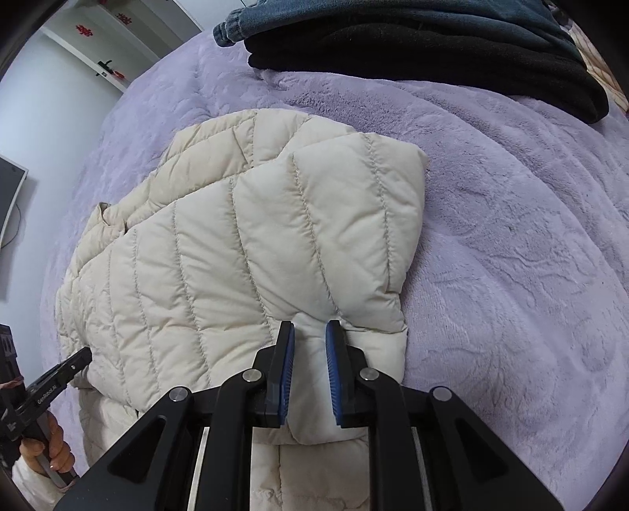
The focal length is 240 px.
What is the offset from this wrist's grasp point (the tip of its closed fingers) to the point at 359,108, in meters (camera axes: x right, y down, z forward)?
(0.034, -0.144, 0.006)

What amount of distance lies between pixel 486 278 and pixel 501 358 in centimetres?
3.7

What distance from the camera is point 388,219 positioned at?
8.8 centimetres

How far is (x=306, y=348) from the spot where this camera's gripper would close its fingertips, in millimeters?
24

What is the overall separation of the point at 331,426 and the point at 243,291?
7.5cm

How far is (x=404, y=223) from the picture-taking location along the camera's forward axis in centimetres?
8.7

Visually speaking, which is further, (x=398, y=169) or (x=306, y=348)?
(x=306, y=348)

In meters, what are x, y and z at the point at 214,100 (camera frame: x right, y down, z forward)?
(-0.103, -0.183, 0.205)

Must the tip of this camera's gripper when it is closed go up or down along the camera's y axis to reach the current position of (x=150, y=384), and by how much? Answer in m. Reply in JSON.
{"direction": "down", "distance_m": 0.035}

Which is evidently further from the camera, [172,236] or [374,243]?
[172,236]

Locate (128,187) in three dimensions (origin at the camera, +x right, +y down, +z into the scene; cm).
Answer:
(-22.7, -10.1, 23.2)

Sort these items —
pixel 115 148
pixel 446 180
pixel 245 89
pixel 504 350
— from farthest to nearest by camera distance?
pixel 115 148, pixel 245 89, pixel 446 180, pixel 504 350

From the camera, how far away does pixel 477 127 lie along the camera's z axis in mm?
105

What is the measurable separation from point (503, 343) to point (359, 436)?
75 mm

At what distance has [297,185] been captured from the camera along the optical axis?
0.101 meters

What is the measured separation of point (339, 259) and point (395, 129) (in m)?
0.093

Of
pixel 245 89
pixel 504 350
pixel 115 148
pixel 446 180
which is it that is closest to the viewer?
pixel 504 350

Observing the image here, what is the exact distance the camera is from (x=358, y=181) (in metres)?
0.088

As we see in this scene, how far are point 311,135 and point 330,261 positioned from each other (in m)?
0.073

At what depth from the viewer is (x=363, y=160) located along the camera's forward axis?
0.087m

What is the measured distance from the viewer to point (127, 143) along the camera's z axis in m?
0.327

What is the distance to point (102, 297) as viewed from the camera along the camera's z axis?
13.1 cm

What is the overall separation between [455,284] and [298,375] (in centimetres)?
8.0

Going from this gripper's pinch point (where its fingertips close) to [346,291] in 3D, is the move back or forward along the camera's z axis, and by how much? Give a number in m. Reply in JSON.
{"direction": "back", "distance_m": 0.033}

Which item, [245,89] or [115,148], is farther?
[115,148]

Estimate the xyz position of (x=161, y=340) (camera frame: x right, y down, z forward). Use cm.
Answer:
(-8.4, 4.2, 11.6)

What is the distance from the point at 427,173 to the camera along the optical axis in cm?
10.9
